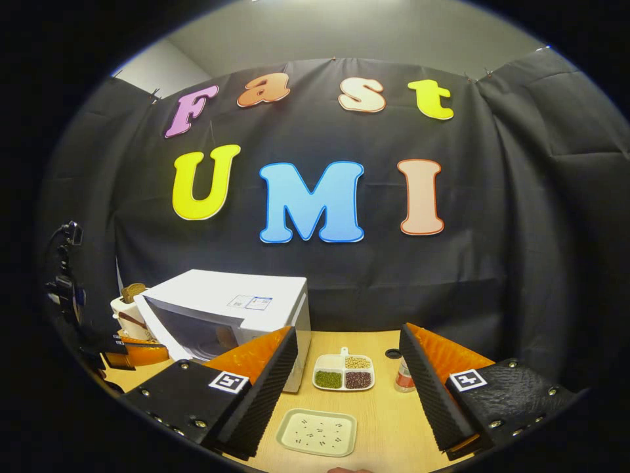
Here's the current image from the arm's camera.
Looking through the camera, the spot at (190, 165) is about 26.6 inches away.
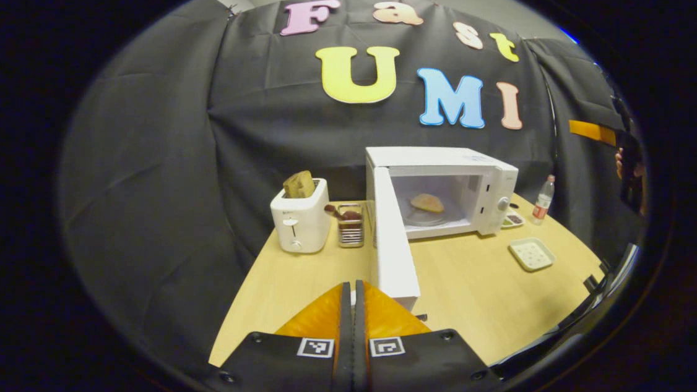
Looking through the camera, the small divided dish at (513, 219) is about 23.3 inches away.
